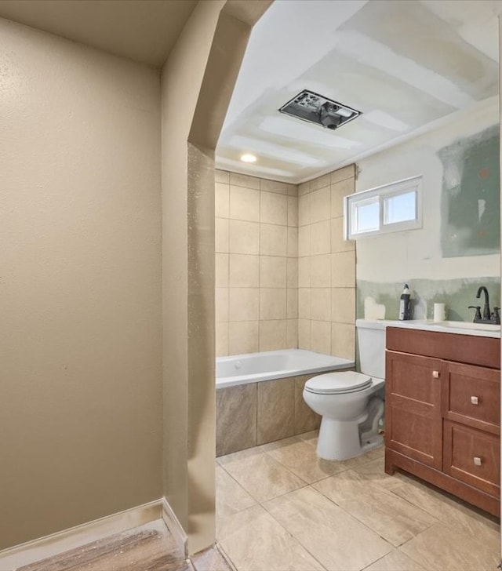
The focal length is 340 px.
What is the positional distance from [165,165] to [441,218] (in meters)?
1.87

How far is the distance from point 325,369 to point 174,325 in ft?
5.56

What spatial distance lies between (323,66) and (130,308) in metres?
1.55

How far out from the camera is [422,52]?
5.35ft

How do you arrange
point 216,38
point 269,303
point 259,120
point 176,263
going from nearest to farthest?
point 216,38, point 176,263, point 259,120, point 269,303

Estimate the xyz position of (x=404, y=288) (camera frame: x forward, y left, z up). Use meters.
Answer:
(2.58, -1.16, -0.02)

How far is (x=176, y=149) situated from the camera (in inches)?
59.0

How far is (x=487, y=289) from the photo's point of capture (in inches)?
82.4

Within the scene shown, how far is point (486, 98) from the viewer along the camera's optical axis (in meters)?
2.02

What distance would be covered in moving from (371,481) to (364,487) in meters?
0.08

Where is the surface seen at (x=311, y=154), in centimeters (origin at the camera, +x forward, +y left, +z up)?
(288, -51, 111)

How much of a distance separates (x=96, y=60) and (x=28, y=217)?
0.77 meters

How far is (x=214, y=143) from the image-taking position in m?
1.45

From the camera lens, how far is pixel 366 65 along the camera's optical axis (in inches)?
68.3

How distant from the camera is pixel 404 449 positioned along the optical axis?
2.01 m

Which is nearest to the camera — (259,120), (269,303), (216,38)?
(216,38)

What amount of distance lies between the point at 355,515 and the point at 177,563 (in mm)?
878

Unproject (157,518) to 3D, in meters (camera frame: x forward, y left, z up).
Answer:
(1.66, 0.46, -1.13)

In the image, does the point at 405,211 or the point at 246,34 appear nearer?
the point at 246,34

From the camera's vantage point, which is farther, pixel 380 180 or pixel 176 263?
pixel 380 180

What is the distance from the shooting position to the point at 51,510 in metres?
1.45

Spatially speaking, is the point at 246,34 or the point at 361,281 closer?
the point at 246,34

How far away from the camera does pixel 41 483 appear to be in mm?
1427
